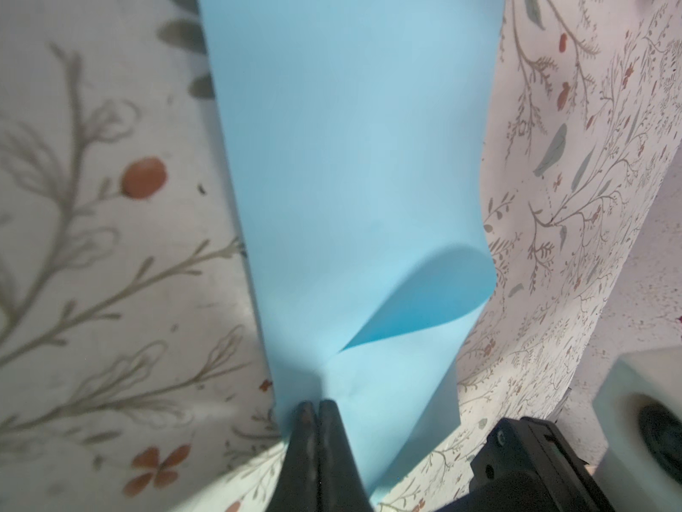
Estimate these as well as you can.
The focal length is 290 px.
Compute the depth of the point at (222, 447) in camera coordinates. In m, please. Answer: It's roughly 0.078 m from the lens.
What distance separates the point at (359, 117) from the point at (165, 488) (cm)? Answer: Roughly 10.0 cm.
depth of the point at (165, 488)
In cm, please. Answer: Maybe 7.0 cm.
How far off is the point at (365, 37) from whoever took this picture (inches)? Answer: I'd estimate 2.5 in.
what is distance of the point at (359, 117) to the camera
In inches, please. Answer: Maybe 2.8 in.
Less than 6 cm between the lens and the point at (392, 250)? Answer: nope
